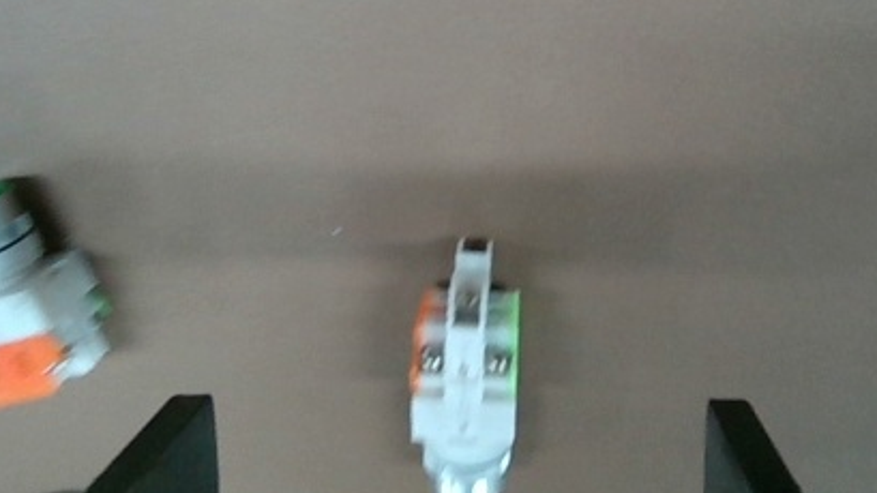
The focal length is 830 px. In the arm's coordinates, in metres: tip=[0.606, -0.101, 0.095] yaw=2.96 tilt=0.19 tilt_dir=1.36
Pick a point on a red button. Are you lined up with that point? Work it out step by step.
Red button: at (464, 378)
Going straight down, the gripper lands at: (479, 262)
Gap right in the picture ≈ -0.004 m
Gap up in the picture ≈ -0.027 m
Picture right, in the arm's axes = (cos(yaw), sin(yaw)) = (cos(2.96), sin(2.96)) = (-0.984, 0.181)
Picture up, in the arm's axes = (-sin(yaw), cos(yaw)) = (-0.181, -0.984)
Move = gap right × picture right + gap up × picture up = -0.004 × (-0.984, 0.181) + (-0.027) × (-0.181, -0.984) = (0.009, 0.026) m
Goal = tip + move = (0.606, -0.101) + (0.009, 0.026) = (0.615, -0.075) m
Distance to move = √(0.009² + 0.026²) = 0.028 m
Lined up (within 0.02 m)? 0.028 ≥ 0.02, so no
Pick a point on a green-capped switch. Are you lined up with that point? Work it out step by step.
Green-capped switch: at (3, 301)
Going straight down, the gripper lands at: (479, 262)
Gap right in the picture ≈ -0.137 m
Gap up in the picture ≈ -0.005 m
Picture right, in the arm's axes = (cos(yaw), sin(yaw)) = (cos(2.96), sin(2.96)) = (-0.984, 0.181)
Picture up, in the arm's axes = (-sin(yaw), cos(yaw)) = (-0.181, -0.984)
Move = gap right × picture right + gap up × picture up = -0.137 × (-0.984, 0.181) + (-0.005) × (-0.181, -0.984) = (0.136, -0.020) m
Goal = tip + move = (0.606, -0.101) + (0.136, -0.020) = (0.742, -0.121) m
Distance to move = √(0.136² + (-0.020)²) = 0.137 m
Lined up (within 0.02 m)? 0.137 ≥ 0.02, so no
